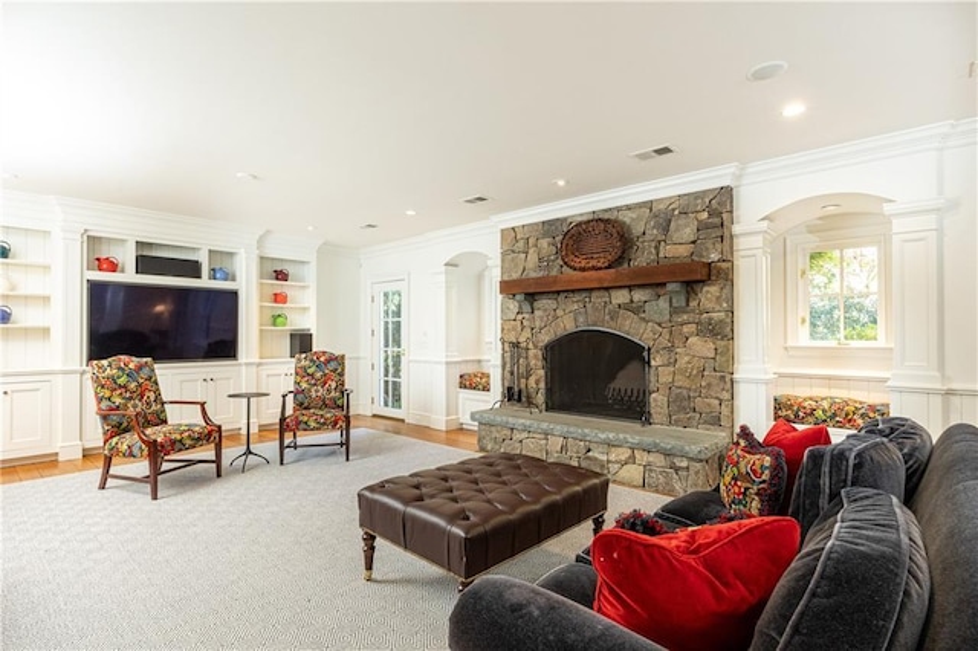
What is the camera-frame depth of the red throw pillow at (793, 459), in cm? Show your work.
Edge pixels: (830, 435), (784, 506)
Actual span across the line of sight ~ 34.5 cm
Span in pixels = sqrt((830 - 784)**2 + (506 - 435)**2) = 85 px
Focal length ~ 500 px
Distance from the camera = focal length * actual span / span in pixels = 500 * 34.5 / 85 = 202.9 cm
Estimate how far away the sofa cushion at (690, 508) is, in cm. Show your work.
Edge pixels: (655, 515), (721, 499)
Actual span across the line of sight ~ 29.6 cm
Span in pixels = sqrt((721 - 655)**2 + (515 - 499)**2) = 68 px
Distance from the camera = focal length * actual span / span in pixels = 500 * 29.6 / 68 = 217.6 cm
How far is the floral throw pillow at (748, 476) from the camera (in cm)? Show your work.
Edge pixels: (746, 425), (746, 514)
Actual span across the line of sight ~ 33.2 cm
Span in pixels = 514 - 425 = 89 px
Distance from the camera = focal length * actual span / span in pixels = 500 * 33.2 / 89 = 186.5 cm
